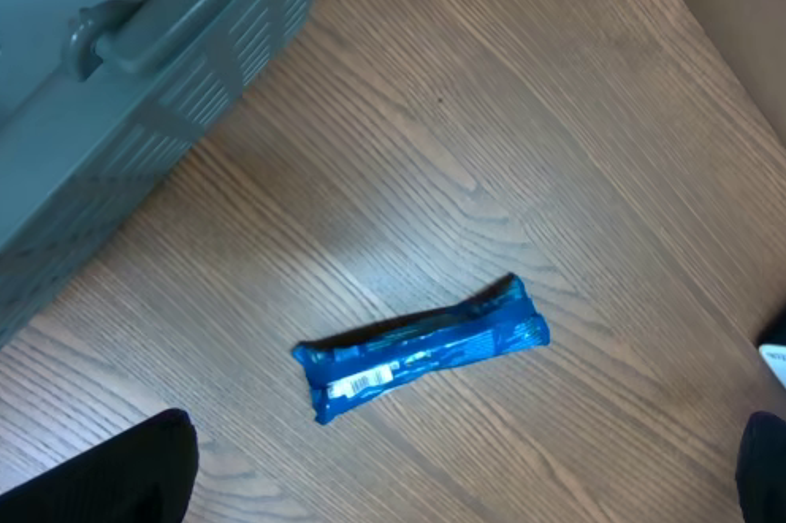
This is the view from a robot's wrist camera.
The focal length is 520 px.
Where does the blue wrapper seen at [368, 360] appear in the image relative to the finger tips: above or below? Above
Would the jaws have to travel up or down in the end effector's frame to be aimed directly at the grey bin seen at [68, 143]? Up
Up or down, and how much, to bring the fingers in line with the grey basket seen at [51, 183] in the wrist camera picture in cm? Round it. Up by 2 centimeters
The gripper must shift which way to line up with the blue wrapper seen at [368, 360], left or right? Left
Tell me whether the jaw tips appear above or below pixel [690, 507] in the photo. Above
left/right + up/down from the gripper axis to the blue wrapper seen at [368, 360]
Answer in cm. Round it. Left by 7 centimeters, down by 16 centimeters
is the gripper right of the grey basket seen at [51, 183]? Yes
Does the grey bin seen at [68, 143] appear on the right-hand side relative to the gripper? No
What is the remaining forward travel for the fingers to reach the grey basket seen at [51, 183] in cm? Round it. About 8 centimeters
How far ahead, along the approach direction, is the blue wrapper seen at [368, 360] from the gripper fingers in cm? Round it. About 23 centimeters
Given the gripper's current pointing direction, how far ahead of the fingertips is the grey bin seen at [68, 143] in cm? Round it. About 9 centimeters
